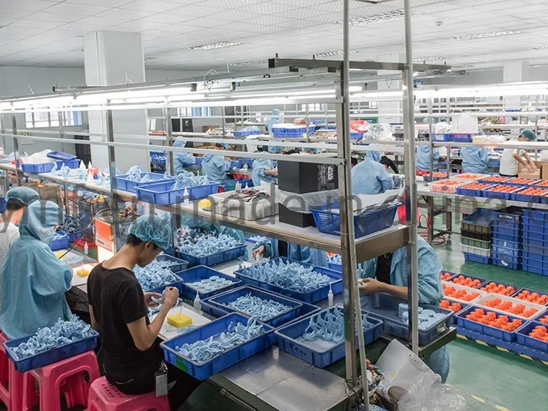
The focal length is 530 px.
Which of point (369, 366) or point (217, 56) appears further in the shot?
point (217, 56)

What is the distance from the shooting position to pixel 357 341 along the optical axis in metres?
2.43

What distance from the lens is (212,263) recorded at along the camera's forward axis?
4282 mm

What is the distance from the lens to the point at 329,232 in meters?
2.43

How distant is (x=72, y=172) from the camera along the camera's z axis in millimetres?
5220

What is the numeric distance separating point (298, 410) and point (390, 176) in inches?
104

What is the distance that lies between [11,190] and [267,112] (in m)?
8.20

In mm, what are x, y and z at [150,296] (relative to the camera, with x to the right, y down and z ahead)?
(-740, 547, 3149)

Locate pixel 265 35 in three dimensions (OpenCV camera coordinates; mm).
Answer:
(-160, -3179, 9897)

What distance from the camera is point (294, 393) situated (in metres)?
2.30

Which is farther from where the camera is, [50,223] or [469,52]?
[469,52]

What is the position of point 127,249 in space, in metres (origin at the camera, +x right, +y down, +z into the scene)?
(-0.71, 0.21, 2.55)

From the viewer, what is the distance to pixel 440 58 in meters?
16.2

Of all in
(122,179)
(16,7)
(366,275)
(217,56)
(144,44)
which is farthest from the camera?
(217,56)

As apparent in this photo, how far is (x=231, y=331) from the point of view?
2882mm

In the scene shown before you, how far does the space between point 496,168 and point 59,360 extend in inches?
361

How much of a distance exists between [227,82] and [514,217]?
497 centimetres

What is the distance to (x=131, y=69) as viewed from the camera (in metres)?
9.10

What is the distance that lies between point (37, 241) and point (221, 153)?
4.43 feet

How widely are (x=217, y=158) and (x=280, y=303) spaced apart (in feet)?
20.0

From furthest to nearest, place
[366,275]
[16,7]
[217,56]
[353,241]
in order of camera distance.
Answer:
[217,56] → [16,7] → [366,275] → [353,241]

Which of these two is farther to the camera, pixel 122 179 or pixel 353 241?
pixel 122 179

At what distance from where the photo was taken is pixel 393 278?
2.93m
